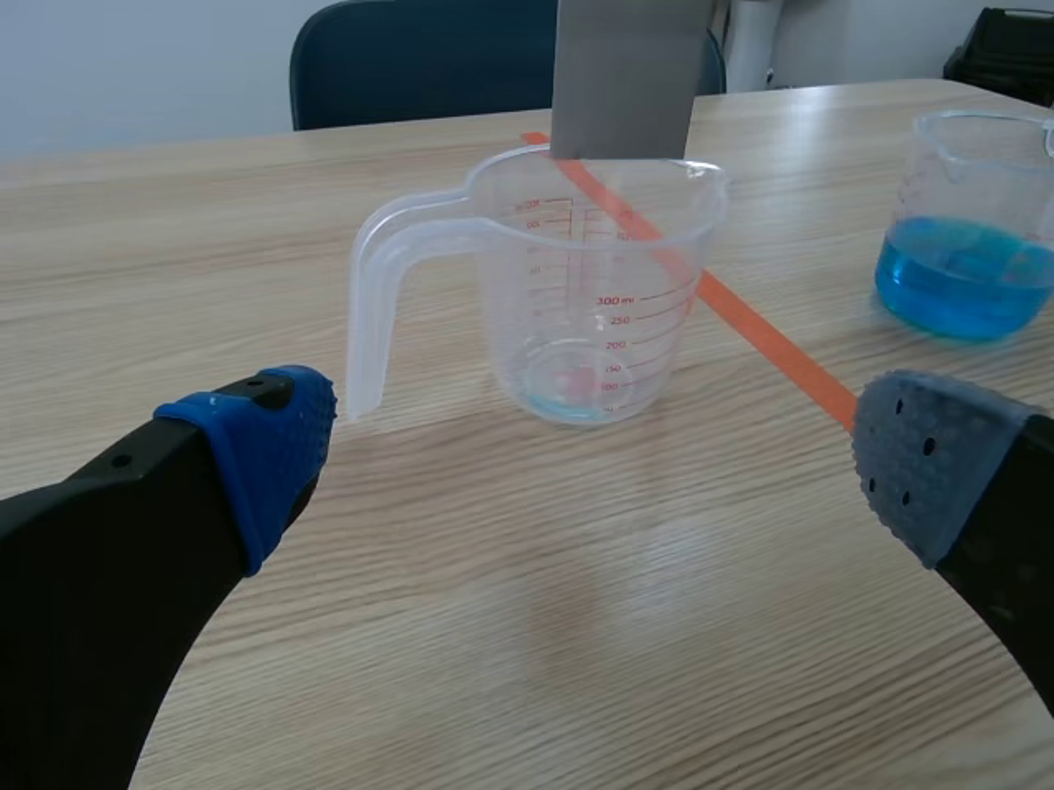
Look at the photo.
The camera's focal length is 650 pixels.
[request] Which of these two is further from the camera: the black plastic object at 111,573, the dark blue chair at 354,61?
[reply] dark blue chair
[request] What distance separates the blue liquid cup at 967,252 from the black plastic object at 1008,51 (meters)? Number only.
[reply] 2.051
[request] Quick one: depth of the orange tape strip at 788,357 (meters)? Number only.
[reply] 0.307
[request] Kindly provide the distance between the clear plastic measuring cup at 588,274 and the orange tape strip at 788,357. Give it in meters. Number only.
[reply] 0.147
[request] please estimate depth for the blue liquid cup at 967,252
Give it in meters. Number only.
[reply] 0.293
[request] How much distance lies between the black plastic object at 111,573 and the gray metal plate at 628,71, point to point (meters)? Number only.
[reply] 0.183
